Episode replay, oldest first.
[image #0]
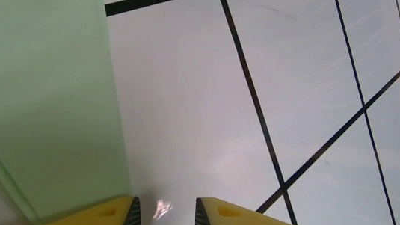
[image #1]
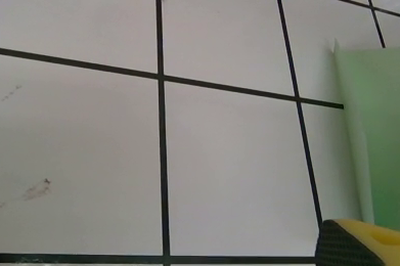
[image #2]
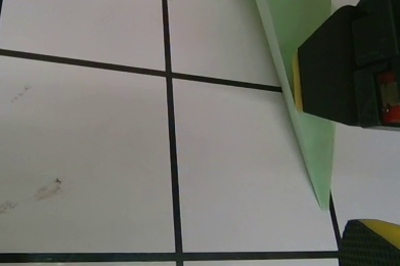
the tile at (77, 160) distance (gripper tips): 4 inches.
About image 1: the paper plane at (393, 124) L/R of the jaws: Right.
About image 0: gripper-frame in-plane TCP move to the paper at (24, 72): Left by 2 inches; up by 2 inches.
